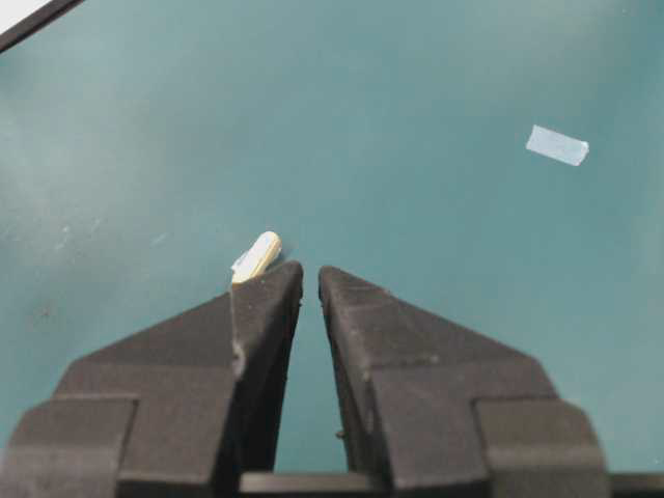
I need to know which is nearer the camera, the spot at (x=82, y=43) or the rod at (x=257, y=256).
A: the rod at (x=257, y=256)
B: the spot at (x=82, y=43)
A: the rod at (x=257, y=256)
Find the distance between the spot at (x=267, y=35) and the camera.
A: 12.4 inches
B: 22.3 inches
A: 12.4 inches
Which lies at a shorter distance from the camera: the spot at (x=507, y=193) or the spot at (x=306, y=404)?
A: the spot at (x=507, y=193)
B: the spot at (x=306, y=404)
B: the spot at (x=306, y=404)
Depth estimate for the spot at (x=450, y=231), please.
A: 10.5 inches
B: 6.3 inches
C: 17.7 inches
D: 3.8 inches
A: 10.5 inches
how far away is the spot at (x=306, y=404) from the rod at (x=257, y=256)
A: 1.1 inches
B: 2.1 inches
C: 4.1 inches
B: 2.1 inches
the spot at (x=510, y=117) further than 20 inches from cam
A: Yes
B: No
B: No
